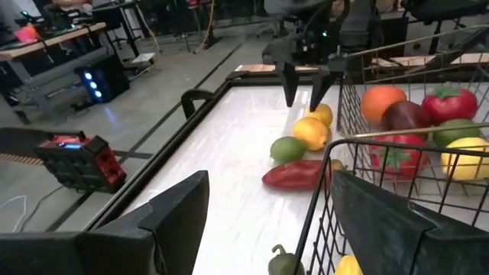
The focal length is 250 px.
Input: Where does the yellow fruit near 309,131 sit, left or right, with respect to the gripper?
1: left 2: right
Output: 2
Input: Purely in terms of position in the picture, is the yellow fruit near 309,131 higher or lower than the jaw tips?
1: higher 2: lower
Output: 1
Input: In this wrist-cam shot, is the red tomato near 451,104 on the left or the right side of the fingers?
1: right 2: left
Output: 1
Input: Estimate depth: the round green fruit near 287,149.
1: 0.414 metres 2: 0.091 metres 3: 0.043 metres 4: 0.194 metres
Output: 1
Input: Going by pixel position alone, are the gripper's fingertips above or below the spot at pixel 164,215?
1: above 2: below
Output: 1
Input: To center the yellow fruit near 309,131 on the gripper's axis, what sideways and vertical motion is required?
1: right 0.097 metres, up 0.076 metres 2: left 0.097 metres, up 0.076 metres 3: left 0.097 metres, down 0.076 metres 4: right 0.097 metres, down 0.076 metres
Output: 4
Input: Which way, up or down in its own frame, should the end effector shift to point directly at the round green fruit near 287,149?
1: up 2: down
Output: 2
